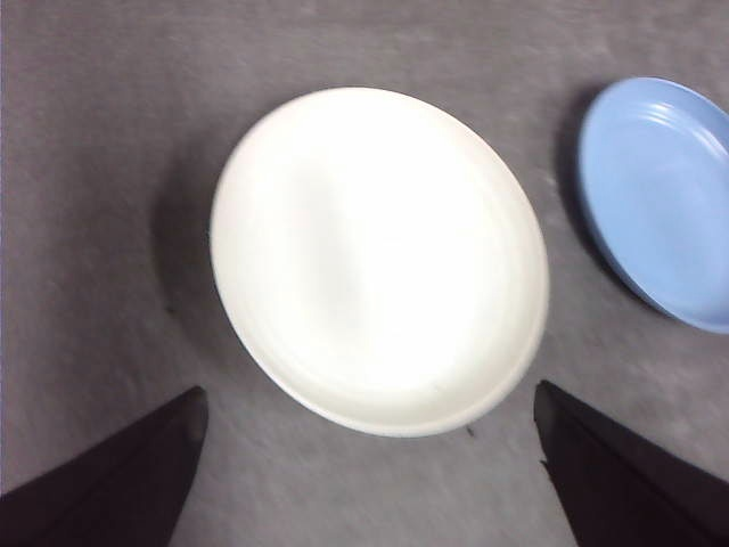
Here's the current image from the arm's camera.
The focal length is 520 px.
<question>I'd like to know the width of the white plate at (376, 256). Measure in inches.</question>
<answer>8.2 in</answer>
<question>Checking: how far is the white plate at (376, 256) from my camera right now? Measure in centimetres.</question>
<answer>The white plate at (376, 256) sits about 31.9 cm away.</answer>
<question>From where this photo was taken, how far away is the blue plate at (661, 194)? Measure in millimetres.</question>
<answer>Approximately 408 mm.</answer>
